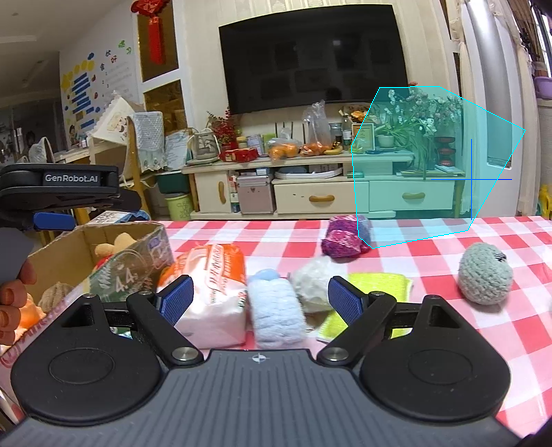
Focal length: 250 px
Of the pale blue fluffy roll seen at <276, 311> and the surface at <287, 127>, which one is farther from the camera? The surface at <287, 127> is the farther one.
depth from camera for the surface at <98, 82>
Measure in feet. Estimated at 6.1 ft.
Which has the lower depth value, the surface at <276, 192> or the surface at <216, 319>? The surface at <216, 319>, I think.
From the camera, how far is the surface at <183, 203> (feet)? Roughly 5.6 ft from the viewpoint.
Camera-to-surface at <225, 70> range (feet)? I'd say 4.9 ft.
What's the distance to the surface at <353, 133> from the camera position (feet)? I'd estimate 4.4 ft.
